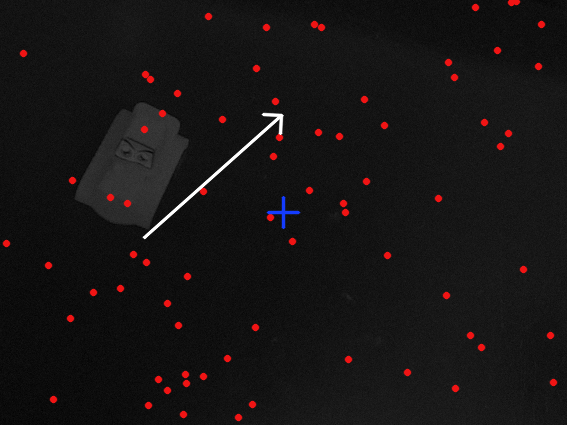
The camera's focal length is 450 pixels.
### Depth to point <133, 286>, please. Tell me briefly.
I'd say 19.7 cm.

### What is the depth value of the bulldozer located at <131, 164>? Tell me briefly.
Estimated at 18.4 cm.

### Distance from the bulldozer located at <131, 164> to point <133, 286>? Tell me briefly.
Just about 4.6 cm.

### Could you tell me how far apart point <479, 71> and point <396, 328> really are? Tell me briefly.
That's roughly 19.5 cm.

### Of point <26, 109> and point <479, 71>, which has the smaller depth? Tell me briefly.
Point <26, 109> is closest.

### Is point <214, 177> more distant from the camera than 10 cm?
Yes

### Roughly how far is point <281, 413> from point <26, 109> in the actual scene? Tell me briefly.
The distance is about 15.7 cm.

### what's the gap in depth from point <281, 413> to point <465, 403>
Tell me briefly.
By about 3.3 cm.

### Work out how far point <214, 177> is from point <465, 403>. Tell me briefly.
That's roughly 17.0 cm.

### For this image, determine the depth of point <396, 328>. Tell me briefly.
It's roughly 23.2 cm from the lens.

